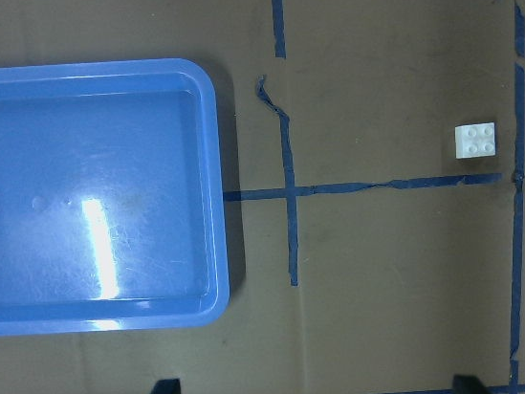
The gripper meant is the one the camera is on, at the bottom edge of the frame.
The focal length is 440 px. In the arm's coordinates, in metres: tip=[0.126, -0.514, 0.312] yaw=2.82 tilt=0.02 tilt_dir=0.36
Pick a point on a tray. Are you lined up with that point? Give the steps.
Tray: at (99, 214)
Where the gripper would land: (297, 250)
Error right in the picture ~ -0.207 m
Error up in the picture ~ 0.043 m
Picture right, in the arm's axes = (cos(yaw), sin(yaw)) = (cos(2.82), sin(2.82)) = (-0.949, 0.316)
Picture up, in the arm's axes = (-sin(yaw), cos(yaw)) = (-0.316, -0.949)
Move = error right * picture right + error up * picture up = -0.207 * (-0.949, 0.316) + 0.043 * (-0.316, -0.949) = (0.183, -0.106) m
Goal = tip + move = (0.126, -0.514) + (0.183, -0.106) = (0.309, -0.620) m
Length of the move = sqrt(0.183**2 + (-0.106)**2) = 0.211 m
Lined up (within 0.02 m)? 0.211 >= 0.02, so no
